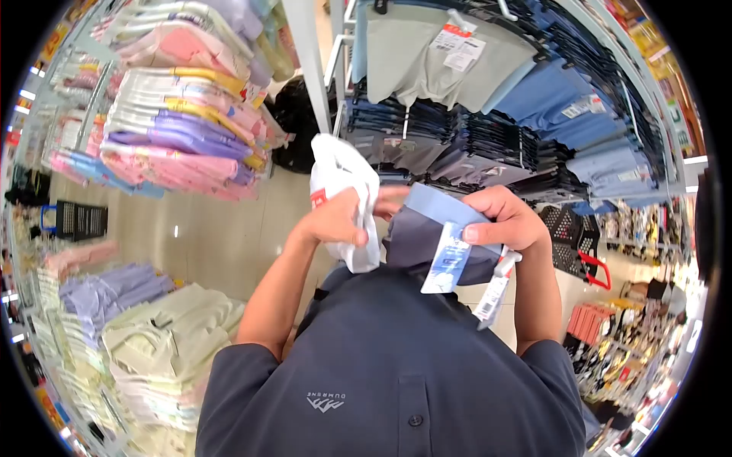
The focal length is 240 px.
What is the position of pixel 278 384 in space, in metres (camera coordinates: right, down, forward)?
(-0.083, 0.172, 0.202)

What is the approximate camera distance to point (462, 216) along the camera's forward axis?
0.22 metres

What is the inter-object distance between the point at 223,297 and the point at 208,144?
0.70 m

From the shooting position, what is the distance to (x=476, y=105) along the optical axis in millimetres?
437

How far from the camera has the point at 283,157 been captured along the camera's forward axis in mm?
1287

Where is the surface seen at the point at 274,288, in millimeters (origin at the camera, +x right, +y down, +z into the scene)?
(-123, 93, 330)

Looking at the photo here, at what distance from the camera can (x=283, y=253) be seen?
33.9cm

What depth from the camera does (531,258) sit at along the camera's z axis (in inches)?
9.50

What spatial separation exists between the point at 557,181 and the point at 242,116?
42.03 inches

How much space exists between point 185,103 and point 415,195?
1.705ft

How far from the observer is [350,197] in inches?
12.59

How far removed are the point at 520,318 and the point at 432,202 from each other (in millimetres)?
274

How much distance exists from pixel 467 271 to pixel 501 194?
0.329 feet

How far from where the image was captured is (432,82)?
0.38m

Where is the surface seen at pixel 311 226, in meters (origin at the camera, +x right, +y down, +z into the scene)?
(-0.061, 0.000, 0.321)

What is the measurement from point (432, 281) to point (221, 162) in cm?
53.3

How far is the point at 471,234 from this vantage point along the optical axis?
214mm

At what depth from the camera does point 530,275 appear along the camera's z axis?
9.83 inches
